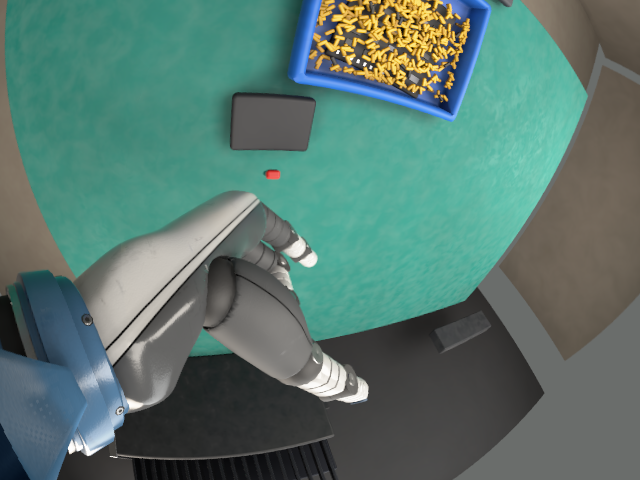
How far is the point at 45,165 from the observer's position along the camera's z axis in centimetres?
28.0

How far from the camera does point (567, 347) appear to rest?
205.4cm

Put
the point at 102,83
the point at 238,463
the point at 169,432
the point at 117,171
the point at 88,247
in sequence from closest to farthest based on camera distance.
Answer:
the point at 102,83 < the point at 117,171 < the point at 88,247 < the point at 169,432 < the point at 238,463

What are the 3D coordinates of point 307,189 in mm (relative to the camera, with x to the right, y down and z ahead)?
(-27, -111, 548)

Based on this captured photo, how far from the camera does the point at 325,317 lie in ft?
3.206

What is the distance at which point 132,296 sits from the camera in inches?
2.46

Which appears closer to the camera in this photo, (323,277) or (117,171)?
(117,171)

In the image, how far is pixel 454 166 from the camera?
24.71 inches

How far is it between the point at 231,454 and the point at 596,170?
4182 millimetres

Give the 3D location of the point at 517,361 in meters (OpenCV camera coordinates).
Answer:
(1.829, 1.125, 1.652)

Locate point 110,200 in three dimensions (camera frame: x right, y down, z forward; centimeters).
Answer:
(-44.0, -8.3, 40.0)

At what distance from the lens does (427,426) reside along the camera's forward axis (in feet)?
4.030

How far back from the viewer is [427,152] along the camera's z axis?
569 millimetres

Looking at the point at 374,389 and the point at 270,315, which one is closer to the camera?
the point at 270,315

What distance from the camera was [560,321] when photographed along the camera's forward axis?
223.4cm

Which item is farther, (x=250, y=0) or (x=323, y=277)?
(x=323, y=277)

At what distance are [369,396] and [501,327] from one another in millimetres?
1586

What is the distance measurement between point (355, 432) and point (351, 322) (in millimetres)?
770

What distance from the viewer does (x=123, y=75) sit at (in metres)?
0.265

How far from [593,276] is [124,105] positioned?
4.108 metres

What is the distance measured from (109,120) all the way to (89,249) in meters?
0.341

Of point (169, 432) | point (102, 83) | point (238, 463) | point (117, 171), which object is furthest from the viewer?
point (238, 463)

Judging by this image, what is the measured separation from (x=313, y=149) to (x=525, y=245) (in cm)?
386.0
